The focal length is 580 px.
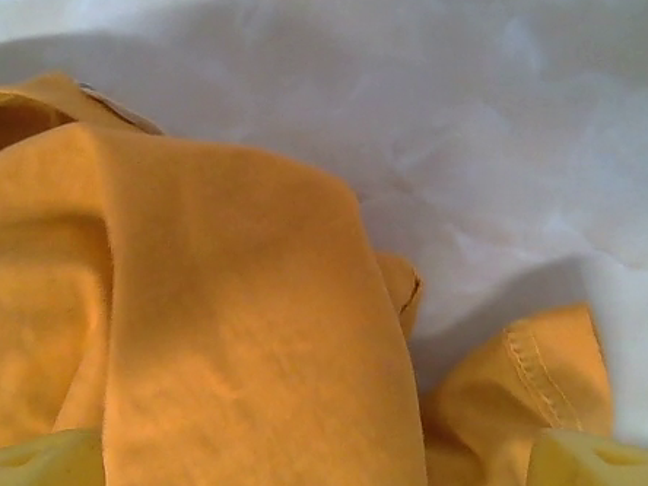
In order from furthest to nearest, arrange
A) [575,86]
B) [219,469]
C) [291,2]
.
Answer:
[291,2]
[575,86]
[219,469]

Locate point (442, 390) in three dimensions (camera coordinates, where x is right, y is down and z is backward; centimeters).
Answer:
(3.2, 3.9, -15.4)

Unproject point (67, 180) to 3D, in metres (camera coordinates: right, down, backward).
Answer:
(-0.061, -0.015, -0.135)

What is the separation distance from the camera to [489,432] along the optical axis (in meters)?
0.138

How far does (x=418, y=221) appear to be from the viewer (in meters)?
0.169

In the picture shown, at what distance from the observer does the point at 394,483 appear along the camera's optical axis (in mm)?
120

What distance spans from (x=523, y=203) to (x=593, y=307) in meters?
0.034

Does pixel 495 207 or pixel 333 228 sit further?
pixel 495 207

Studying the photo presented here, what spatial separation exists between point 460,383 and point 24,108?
15.5 cm

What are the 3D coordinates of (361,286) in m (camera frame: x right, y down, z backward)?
(0.008, 0.010, -0.133)

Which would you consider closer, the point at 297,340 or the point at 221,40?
the point at 297,340

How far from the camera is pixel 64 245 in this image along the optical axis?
13.5 cm

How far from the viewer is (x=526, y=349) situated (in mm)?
143

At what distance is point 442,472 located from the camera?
139mm

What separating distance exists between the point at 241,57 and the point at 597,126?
0.108 meters

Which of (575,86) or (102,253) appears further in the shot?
(575,86)

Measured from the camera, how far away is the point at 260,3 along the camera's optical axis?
183mm

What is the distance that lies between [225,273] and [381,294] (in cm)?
3.6

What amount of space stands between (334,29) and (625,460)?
0.465ft

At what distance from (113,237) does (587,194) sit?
124 millimetres

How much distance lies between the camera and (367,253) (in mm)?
136

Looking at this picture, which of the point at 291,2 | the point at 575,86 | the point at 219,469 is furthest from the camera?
the point at 291,2

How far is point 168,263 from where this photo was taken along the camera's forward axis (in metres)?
0.128
